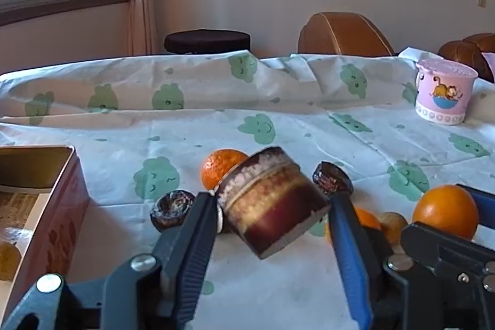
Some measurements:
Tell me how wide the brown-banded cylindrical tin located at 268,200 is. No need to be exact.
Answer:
Looks like 3 cm.
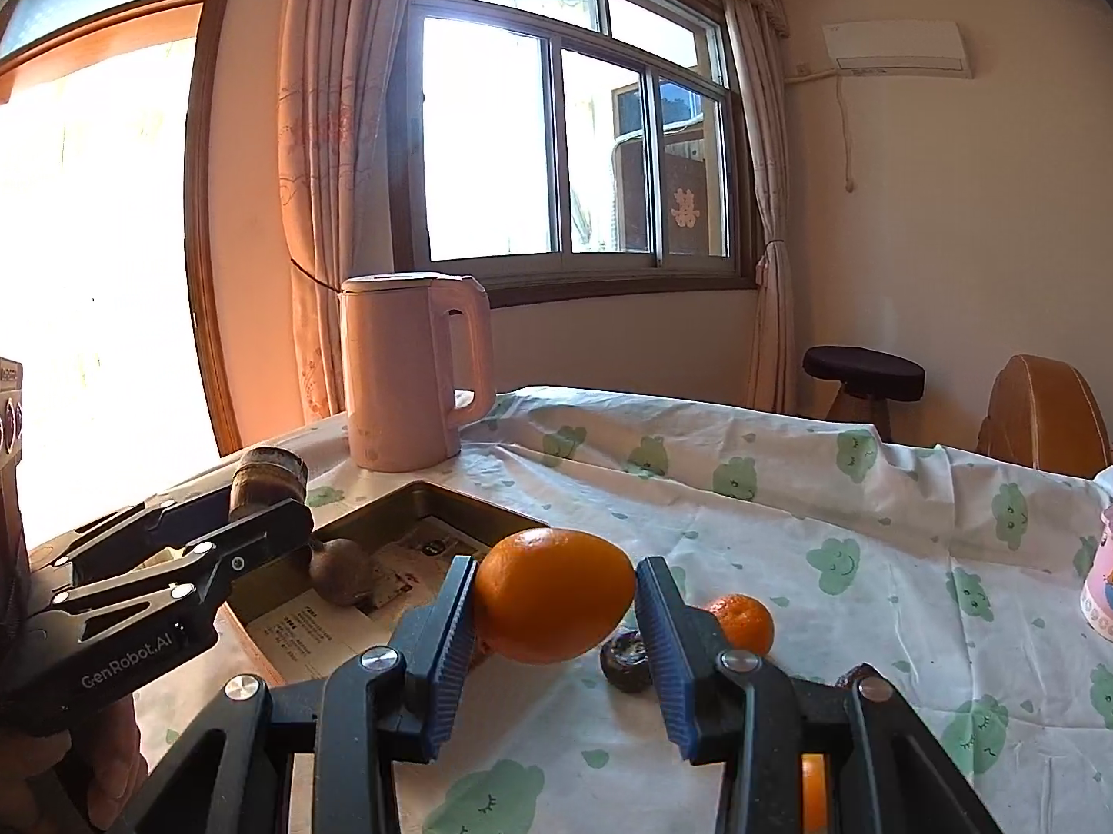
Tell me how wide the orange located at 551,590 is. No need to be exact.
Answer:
Looks like 4 cm.
